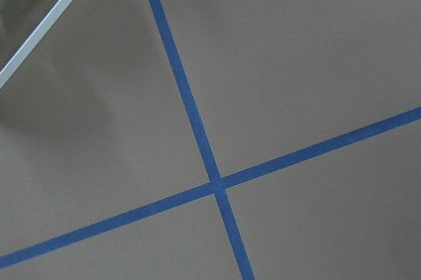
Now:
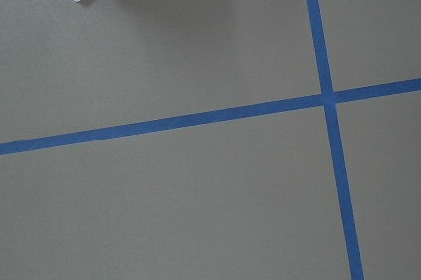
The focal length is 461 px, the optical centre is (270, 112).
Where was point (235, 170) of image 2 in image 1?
[138, 274]
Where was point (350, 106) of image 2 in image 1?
[239, 189]
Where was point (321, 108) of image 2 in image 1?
[212, 196]
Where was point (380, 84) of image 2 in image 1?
[264, 162]
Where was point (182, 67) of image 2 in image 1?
[71, 181]
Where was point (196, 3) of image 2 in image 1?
[75, 115]
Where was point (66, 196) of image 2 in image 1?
out of view
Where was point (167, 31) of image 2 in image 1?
[51, 147]
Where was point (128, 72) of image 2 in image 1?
[19, 195]
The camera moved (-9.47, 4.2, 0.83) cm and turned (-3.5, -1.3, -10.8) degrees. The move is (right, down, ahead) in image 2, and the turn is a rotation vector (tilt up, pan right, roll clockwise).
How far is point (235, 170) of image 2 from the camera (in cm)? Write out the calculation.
Match in image 1: (138, 274)
Lens distortion: small
With the camera's turn undone = (138, 274) rotated by (3.5, 1.3, 10.8) degrees = (127, 216)
Shift in x = 127 − 235 = -108 px
Pixels from centre = 127 − 270 = -143 px
Depth = (focal length × move right − pixels from centre × move ahead) / shift = (461 × (-9.47) − (-143) × 0.83) / (-108) = (-4365.67 − (-118.69)) / (-108) = -4246.98 / (-108) = 39.3 cm
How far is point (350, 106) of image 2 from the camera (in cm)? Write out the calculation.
Match in image 1: (239, 189)
Lens distortion: small
With the camera's turn undone = (239, 189) rotated by (3.5, 1.3, 10.8) degrees = (239, 154)
Shift in x = 239 − 350 = -111 px
Pixels from centre = 239 − 270 = -31 px
Depth = (focal length × move right − pixels from centre × move ahead) / shift = (461 × (-9.47) − (-31) × 0.83) / (-111) = (-4365.67 − (-25.73)) / (-111) = -4339.94 / (-111) = 39.1 cm
